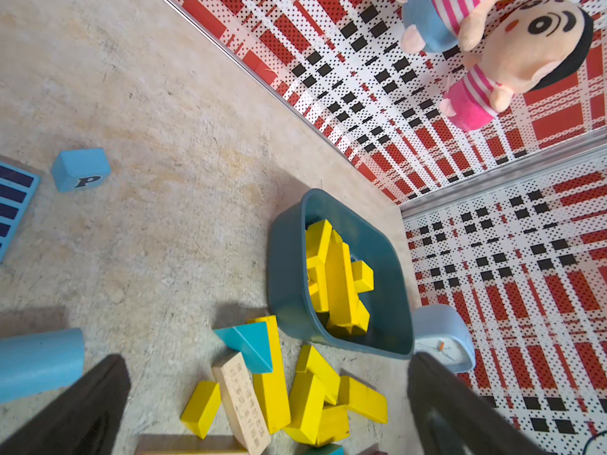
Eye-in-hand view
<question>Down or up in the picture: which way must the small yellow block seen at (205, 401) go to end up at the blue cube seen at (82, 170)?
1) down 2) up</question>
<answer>2</answer>
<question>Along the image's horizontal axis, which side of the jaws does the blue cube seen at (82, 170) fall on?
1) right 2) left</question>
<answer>2</answer>
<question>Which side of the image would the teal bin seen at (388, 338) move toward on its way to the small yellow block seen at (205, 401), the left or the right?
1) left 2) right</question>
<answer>1</answer>
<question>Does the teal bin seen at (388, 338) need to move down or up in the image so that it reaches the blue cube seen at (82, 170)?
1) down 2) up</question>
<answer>2</answer>
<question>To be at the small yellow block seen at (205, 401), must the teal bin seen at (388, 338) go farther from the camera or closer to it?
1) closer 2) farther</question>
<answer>1</answer>
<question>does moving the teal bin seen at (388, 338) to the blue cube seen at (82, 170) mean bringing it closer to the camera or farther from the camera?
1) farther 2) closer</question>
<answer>2</answer>
